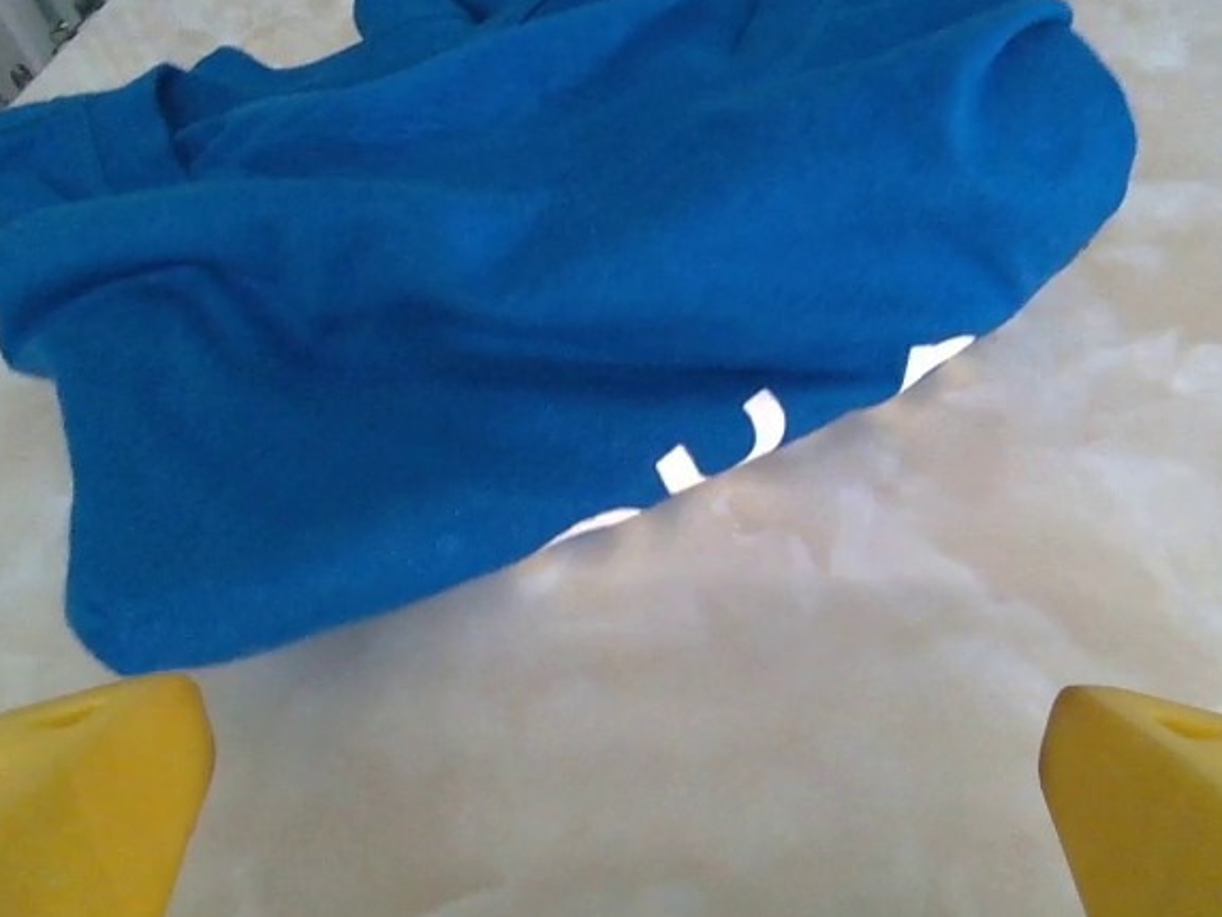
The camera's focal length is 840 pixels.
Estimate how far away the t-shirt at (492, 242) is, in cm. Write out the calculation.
Real size ≈ 21.0 cm
Opposite edges: (63, 413), (1070, 14)
Size in the image = √((1070 - 63)² + (413 - 14)²) = 1083 px
Distance = focal length · real size / size in the image = 840 · 21.0 / 1083 = 16.3 cm
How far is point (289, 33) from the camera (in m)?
0.340
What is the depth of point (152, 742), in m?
0.085
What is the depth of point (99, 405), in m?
0.150
